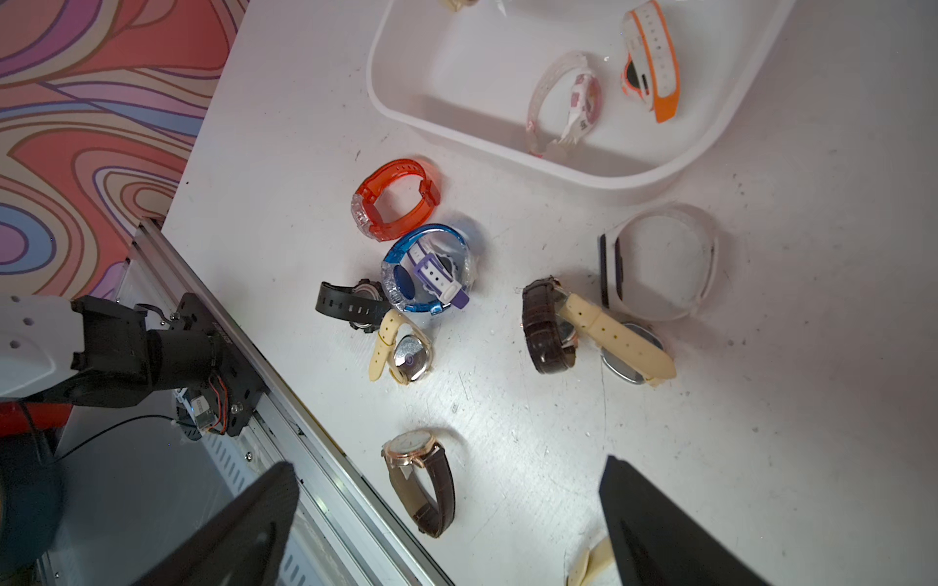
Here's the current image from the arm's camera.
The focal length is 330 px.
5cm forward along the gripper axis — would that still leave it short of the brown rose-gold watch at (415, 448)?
Yes
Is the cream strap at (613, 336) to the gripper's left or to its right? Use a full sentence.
To center on the cream strap at (613, 336), the arm must translate right.
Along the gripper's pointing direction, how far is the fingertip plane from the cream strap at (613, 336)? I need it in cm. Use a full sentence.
Moving straight along its axis, the tool tip reaches the level of the cream strap at (613, 336) after 9cm.
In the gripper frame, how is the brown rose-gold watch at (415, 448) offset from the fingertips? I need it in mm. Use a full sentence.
It's 31mm to the left, 119mm down and 108mm forward in the gripper's frame.
